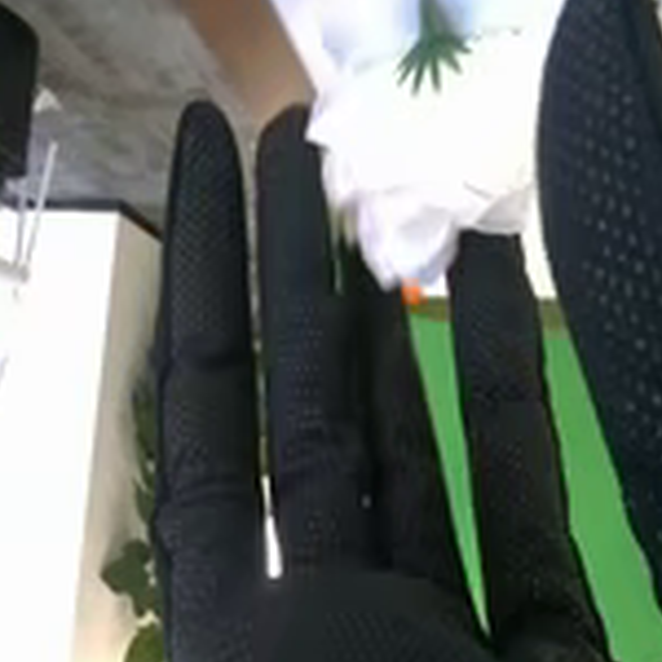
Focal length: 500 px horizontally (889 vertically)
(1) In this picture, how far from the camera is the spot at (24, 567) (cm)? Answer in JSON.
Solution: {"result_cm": 282.2}
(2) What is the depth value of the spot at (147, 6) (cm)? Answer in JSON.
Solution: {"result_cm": 172.8}
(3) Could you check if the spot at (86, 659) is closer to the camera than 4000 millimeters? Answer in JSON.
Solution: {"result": true}
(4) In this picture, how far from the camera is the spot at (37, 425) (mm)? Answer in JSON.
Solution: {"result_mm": 2919}
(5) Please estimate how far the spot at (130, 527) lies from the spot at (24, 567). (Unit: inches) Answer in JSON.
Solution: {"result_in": 19.5}
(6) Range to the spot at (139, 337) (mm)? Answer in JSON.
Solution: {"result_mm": 3055}
